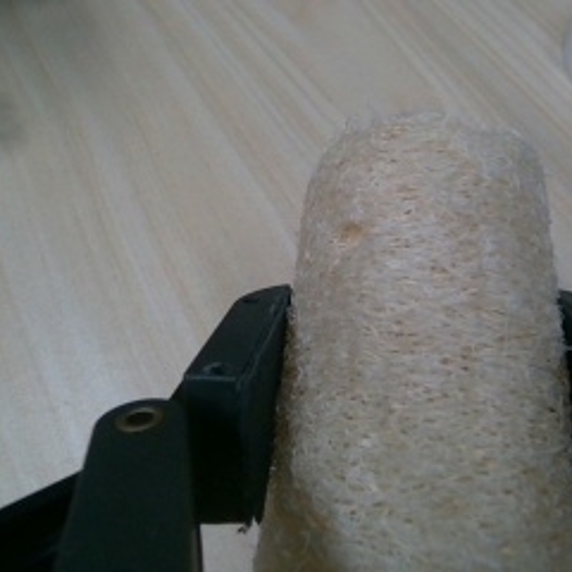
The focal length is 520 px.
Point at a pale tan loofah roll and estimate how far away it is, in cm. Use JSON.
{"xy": [425, 480], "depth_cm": 6.6}
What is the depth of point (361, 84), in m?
0.191
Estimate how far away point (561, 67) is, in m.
0.194
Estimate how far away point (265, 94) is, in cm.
19.0
